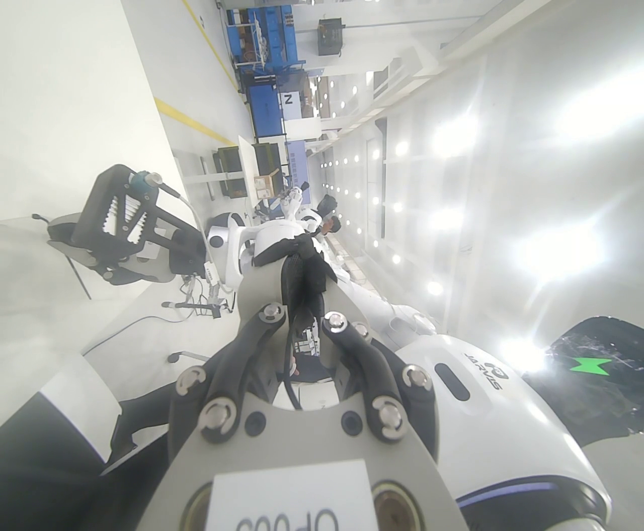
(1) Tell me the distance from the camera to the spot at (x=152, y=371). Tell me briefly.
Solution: Close to 1.34 m.
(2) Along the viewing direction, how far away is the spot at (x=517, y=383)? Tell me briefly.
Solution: About 0.37 m.
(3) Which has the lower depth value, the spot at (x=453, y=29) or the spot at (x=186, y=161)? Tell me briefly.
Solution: The spot at (x=186, y=161) is closer to the camera.
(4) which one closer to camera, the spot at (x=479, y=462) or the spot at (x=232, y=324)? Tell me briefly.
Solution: The spot at (x=479, y=462) is closest.
